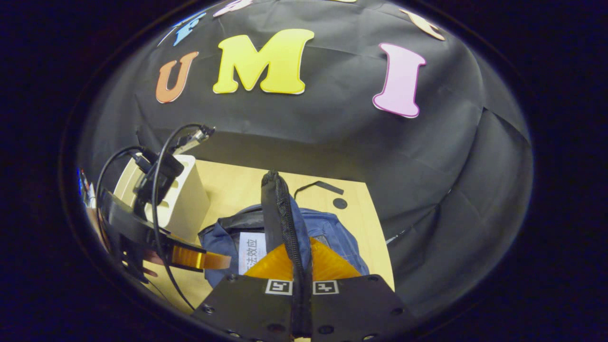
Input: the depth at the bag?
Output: 15.7 inches.
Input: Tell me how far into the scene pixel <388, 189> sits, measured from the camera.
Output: 24.0 inches.
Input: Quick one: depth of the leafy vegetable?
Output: I can't answer that: there isn't a leafy vegetable in the photo.
